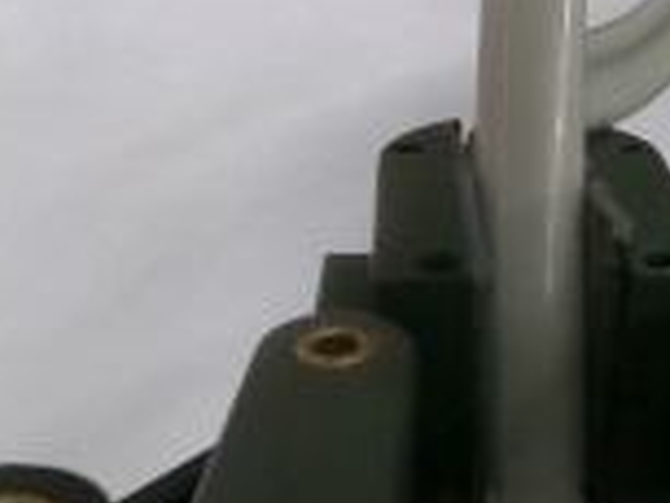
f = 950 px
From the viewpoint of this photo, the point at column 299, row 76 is 32.0 cm away.
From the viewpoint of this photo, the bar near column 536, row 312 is 9.4 cm away.
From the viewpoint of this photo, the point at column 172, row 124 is 29.0 cm away.
